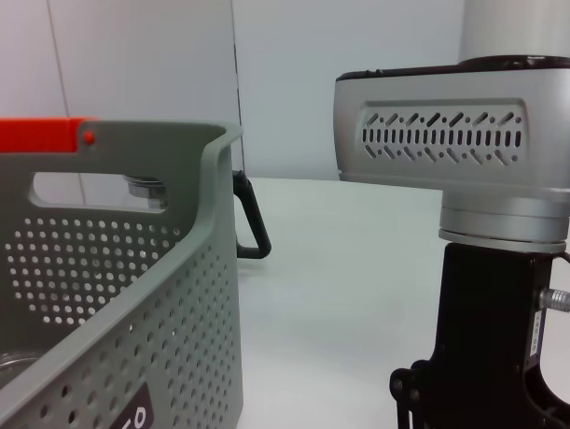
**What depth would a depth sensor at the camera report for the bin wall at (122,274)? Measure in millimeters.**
412 mm

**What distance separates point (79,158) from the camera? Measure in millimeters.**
392 mm

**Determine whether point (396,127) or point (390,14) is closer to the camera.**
point (396,127)

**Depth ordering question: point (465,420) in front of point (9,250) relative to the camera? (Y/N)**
Y

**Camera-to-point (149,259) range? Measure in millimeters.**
401 mm

